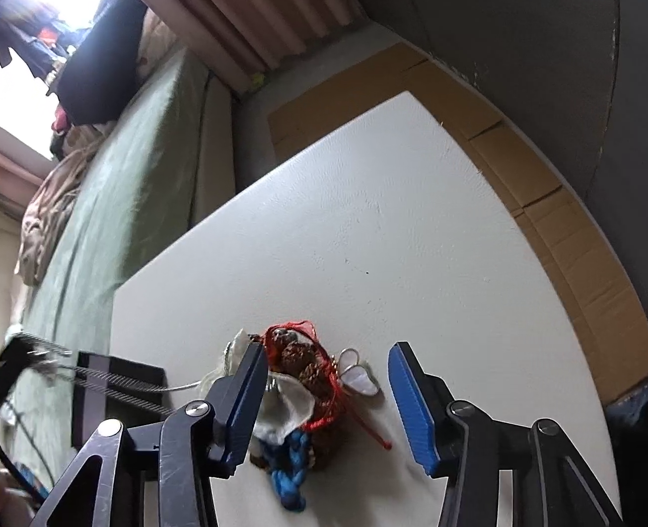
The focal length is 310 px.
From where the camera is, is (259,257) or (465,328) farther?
(259,257)

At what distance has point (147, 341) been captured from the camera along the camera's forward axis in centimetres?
27.6

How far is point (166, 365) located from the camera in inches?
9.73

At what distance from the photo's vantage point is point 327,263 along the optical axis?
0.663 ft

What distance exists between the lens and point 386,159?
0.689 feet

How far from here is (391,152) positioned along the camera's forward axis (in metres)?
0.21

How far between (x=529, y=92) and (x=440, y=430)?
0.72m

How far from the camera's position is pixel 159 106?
73.3cm

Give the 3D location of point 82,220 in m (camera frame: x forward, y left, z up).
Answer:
(0.693, 0.716, 0.133)

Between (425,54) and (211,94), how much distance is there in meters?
0.86

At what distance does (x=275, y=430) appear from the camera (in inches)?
5.51

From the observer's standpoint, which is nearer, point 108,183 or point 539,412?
point 539,412

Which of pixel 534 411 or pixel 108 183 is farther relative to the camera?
pixel 108 183

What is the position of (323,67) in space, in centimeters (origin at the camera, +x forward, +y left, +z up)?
(117.3, 0.3, 88.2)

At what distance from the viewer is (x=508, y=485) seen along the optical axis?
3.90 inches

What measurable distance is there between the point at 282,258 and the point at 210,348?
0.09 m

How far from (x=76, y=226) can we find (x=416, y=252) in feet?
3.27
